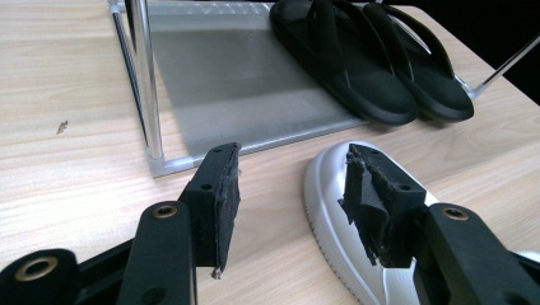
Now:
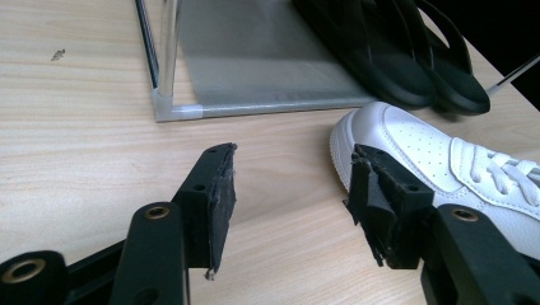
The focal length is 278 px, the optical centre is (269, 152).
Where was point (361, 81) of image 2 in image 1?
[343, 104]
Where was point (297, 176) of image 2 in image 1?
[285, 210]
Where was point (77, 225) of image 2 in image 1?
hidden
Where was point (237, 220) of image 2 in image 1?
[232, 261]
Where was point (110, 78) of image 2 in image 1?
[108, 141]
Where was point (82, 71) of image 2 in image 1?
[83, 139]
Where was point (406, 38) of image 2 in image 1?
[384, 55]
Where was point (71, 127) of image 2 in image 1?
[80, 195]
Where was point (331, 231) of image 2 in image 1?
[320, 260]
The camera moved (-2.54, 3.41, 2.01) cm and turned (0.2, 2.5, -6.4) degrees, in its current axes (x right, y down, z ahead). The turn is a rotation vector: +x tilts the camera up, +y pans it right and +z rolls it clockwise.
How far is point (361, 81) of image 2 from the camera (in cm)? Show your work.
Match in image 1: (343, 104)
Lens distortion: small
Corrected for the turn = (343, 104) rotated by (-0.2, -2.5, 6.4) degrees = (335, 113)
Parallax in y = 113 − 81 = 32 px
Pixels from centre = 113 − 152 = -39 px
Depth = (focal length × move down − pixels from centre × move ahead) / parallax = (278 × 3.41 − (-39) × 2.01) / 32 = (947.98 − (-78.39)) / 32 = 1026.37 / 32 = 32.1 cm
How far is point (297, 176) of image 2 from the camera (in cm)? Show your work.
Match in image 1: (285, 210)
Lens distortion: small
Corrected for the turn = (285, 210) rotated by (-0.2, -2.5, 6.4) degrees = (266, 212)
Parallax in y = 212 − 176 = 36 px
Pixels from centre = 212 − 152 = 60 px
Depth = (focal length × move down − pixels from centre × move ahead) / parallax = (278 × 3.41 − 60 × 2.01) / 36 = (947.98 − 120.6) / 36 = 827.38 / 36 = 23.0 cm
